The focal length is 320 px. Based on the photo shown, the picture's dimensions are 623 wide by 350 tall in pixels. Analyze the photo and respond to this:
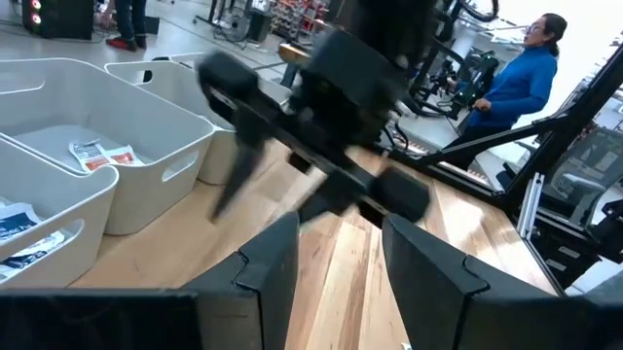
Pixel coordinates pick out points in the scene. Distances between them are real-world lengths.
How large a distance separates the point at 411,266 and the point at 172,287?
0.229m

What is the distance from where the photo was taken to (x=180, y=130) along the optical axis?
0.364m

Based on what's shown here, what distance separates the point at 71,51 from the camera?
2559 mm

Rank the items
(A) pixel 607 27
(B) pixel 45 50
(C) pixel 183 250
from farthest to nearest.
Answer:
1. (A) pixel 607 27
2. (B) pixel 45 50
3. (C) pixel 183 250

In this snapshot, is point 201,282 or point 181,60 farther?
point 181,60

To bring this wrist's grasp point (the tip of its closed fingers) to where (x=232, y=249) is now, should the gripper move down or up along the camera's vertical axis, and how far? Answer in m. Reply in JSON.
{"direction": "down", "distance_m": 0.053}

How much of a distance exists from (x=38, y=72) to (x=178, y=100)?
197 mm

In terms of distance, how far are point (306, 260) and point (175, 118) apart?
219 millimetres

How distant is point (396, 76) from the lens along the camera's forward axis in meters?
0.187

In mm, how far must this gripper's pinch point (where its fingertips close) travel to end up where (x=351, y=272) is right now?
260

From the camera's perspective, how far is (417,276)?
0.078 metres

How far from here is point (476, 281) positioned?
0.062m

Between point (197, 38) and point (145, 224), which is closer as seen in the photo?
point (145, 224)

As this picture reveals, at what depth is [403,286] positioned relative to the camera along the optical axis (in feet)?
0.285

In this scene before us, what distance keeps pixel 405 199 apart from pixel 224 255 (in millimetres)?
185

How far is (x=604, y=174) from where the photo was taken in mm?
1076

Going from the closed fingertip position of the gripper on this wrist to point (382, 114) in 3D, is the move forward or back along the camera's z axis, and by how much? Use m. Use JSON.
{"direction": "forward", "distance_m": 0.093}

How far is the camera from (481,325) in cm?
5.4

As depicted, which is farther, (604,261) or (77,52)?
(77,52)

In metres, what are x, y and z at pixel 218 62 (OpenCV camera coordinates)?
(-0.066, -0.080, 0.217)

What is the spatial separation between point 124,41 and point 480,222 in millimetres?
3661

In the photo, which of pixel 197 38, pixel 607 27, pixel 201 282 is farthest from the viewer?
pixel 197 38

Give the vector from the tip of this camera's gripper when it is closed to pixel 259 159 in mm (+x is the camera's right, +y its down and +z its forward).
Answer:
(-48, -31, 108)

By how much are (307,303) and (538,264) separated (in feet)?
1.582

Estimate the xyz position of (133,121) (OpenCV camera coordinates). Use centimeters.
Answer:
(-21.7, -6.8, 37.6)

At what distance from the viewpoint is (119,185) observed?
0.247 meters

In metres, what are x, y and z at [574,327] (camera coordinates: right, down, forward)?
(0.031, 0.018, 0.037)
